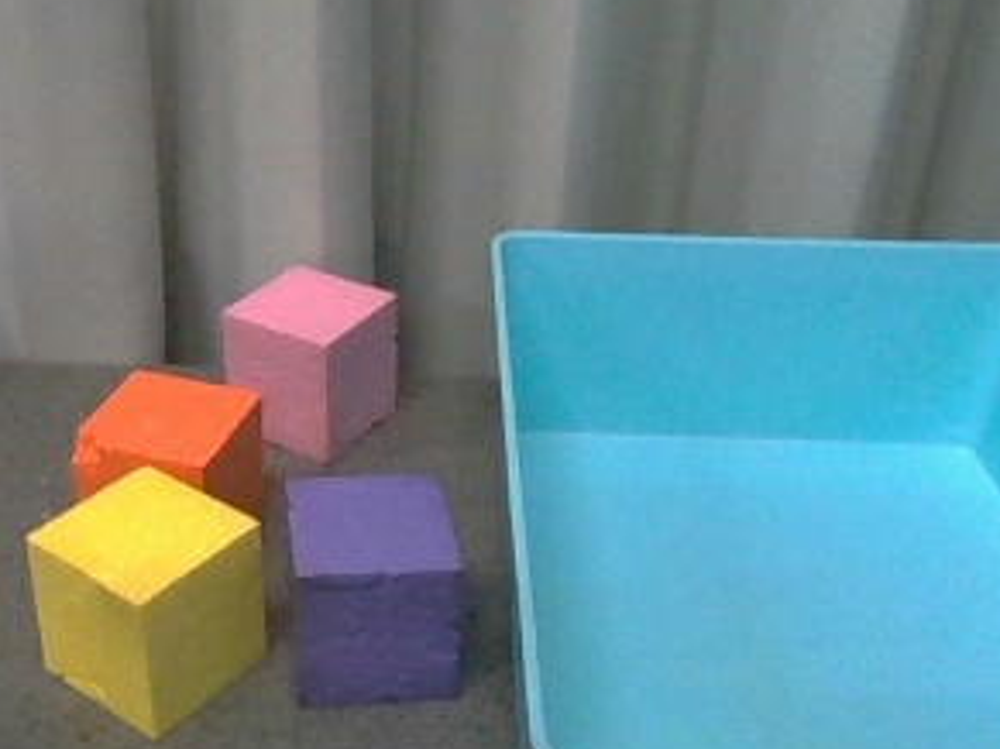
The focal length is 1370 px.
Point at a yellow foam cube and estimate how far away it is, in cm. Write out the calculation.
Location: (152, 565)
Edges: (88, 500), (216, 691)
Span in the image = sqrt((216 - 88)^2 + (691 - 500)^2) = 230 px
Actual span ≈ 8.2 cm
Distance = focal length * actual span / span in the image = 1370 * 8.2 / 230 = 48.8 cm
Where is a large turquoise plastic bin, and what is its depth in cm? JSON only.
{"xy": [840, 489], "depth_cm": 60.6}
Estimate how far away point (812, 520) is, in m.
0.58
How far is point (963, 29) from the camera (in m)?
0.66
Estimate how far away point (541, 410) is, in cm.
64.8
